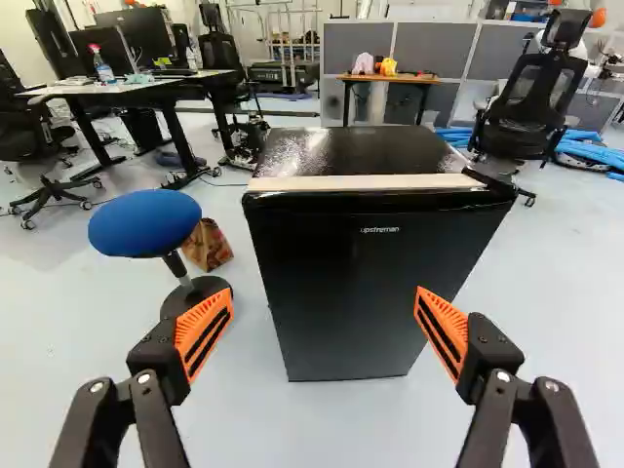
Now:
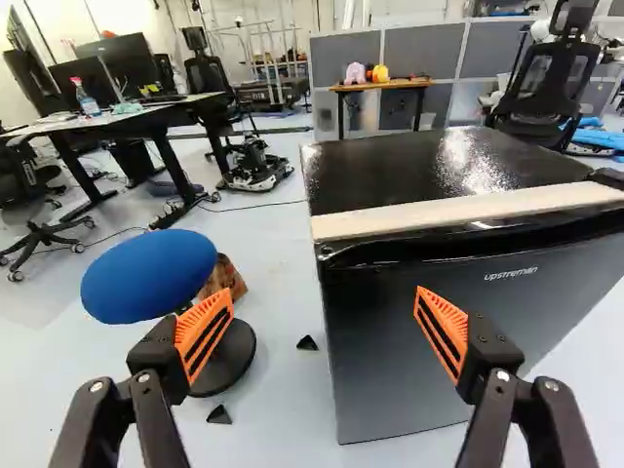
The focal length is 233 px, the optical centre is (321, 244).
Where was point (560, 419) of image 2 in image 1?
on the gripper
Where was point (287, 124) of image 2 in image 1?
[295, 107]
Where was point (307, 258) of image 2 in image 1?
hidden
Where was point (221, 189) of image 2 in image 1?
[223, 165]
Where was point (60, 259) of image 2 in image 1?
[69, 214]
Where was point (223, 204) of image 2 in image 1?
[223, 179]
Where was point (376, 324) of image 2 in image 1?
[294, 259]
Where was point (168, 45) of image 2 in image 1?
[187, 15]
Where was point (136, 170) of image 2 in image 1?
[145, 138]
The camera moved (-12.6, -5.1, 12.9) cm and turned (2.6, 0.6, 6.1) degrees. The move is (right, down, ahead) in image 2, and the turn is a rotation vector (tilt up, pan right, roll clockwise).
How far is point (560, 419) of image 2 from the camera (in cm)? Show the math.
Same point in image 1: it moves with the camera, so can't triangulate
Estimated depth ≈ 8.5 cm
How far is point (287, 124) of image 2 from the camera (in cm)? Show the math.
Same point in image 1: (295, 107)
Lens distortion: small
With the camera's turn undone = (295, 107) rotated by (-2.6, -0.6, -6.1) degrees = (280, 124)
Disparity in x = 280 - 287 = -7 px, too small to triangulate
Estimated depth ≈ 423.7 cm
